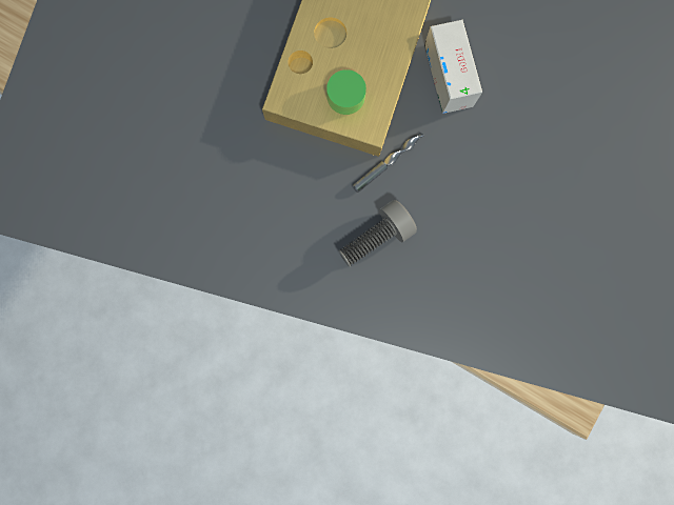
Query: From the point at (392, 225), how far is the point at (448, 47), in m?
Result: 0.141 meters
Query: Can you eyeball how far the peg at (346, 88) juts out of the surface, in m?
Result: 0.015 meters
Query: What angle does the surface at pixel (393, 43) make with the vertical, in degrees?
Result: 90°
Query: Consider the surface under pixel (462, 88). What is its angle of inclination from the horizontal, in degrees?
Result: 1°
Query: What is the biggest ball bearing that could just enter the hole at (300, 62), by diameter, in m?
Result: 0.019 meters
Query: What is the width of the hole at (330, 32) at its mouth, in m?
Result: 0.025 meters
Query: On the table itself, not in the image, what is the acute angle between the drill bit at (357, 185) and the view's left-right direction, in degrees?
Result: 40°
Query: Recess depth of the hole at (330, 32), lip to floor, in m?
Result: 0.005 meters
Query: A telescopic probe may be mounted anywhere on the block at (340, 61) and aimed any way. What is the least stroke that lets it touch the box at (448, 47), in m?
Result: 0.006 meters
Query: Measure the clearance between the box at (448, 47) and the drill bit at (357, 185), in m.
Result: 0.025 meters
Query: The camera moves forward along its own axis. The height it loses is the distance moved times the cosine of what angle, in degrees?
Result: 8°
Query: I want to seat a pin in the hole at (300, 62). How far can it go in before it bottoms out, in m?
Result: 0.012 meters
